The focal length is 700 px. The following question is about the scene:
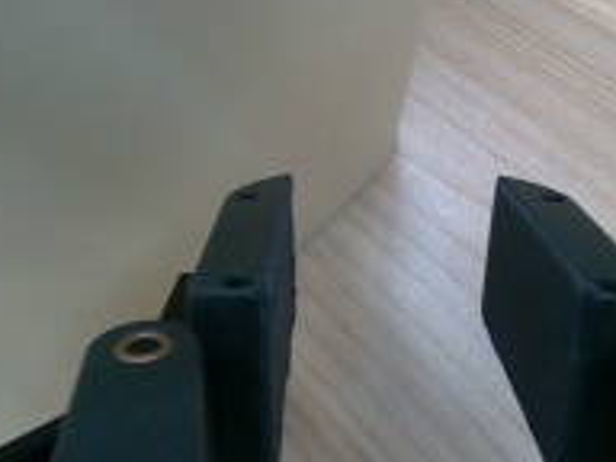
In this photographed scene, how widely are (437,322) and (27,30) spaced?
11.4 cm

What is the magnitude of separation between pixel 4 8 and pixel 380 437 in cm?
11.4

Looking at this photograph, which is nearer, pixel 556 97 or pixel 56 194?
pixel 56 194

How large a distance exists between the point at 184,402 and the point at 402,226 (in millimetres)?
123

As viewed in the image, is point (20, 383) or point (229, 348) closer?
point (229, 348)

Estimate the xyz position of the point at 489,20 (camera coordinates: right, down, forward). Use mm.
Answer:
(56, -65, 213)

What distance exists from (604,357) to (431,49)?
0.150 m

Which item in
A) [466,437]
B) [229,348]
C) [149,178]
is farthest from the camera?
[466,437]

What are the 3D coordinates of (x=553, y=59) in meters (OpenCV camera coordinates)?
(0.074, -0.051, 0.205)

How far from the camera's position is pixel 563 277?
3.06 inches

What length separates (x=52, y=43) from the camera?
9.0 cm

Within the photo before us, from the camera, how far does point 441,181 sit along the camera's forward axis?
18.6cm

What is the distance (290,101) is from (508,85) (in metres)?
0.102

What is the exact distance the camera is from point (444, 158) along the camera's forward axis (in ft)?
0.621

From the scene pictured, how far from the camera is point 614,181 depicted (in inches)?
7.27

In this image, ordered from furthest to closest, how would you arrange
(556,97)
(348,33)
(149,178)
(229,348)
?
(556,97), (348,33), (149,178), (229,348)

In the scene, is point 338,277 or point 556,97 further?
point 556,97

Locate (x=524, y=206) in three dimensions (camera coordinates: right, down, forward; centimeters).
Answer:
(2.9, -0.3, 9.1)

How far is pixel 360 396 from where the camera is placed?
159mm

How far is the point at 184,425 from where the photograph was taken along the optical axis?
61 mm

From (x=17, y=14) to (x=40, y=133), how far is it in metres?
0.018

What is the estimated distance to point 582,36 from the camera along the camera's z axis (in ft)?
0.685

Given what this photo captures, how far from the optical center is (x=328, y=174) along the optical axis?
16.6 centimetres
